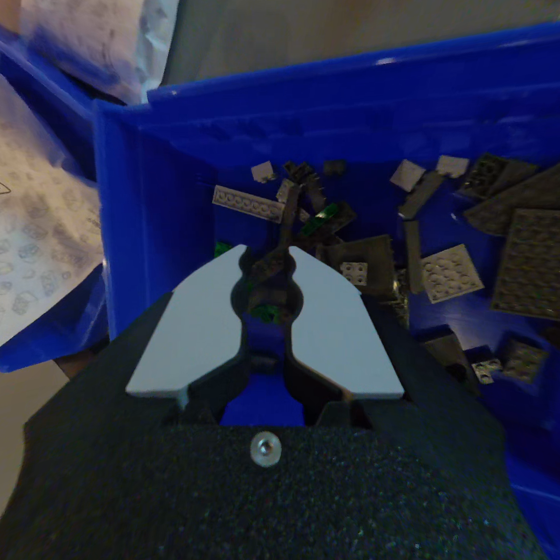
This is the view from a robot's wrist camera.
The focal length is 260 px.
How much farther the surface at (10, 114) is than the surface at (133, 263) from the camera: 62 millimetres.
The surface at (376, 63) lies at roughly 92 millimetres from the camera.
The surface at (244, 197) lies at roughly 216 millimetres from the camera.
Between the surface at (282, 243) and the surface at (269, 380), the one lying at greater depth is the surface at (269, 380).
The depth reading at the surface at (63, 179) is 210 millimetres.
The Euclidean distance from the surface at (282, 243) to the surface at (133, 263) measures 106 millimetres.
